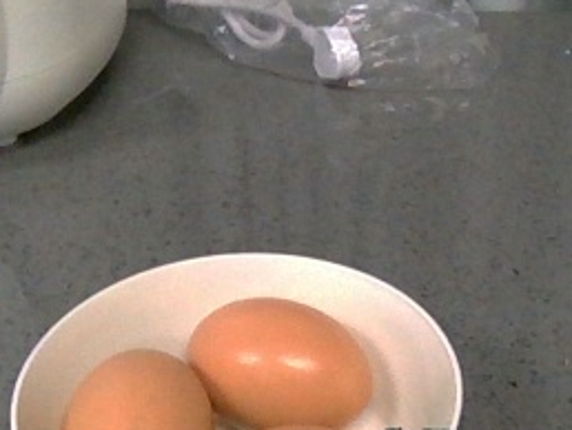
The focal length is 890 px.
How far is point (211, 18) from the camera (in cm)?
58.6
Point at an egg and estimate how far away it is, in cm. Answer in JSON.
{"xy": [276, 362], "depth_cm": 25.2}
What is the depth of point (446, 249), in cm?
37.7
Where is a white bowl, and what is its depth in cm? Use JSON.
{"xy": [149, 311], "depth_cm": 26.8}
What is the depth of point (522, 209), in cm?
40.5
